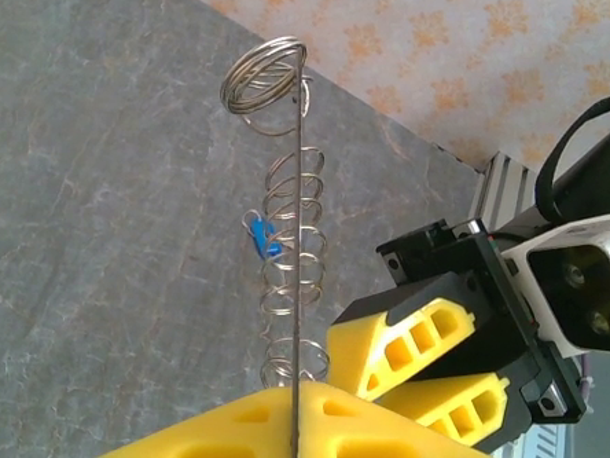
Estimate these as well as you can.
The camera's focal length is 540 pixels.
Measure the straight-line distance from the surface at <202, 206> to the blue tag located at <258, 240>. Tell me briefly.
6.3 cm or so.
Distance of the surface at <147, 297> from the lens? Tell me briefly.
43.8 cm.
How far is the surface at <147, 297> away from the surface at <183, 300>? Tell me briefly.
approx 3.0 cm
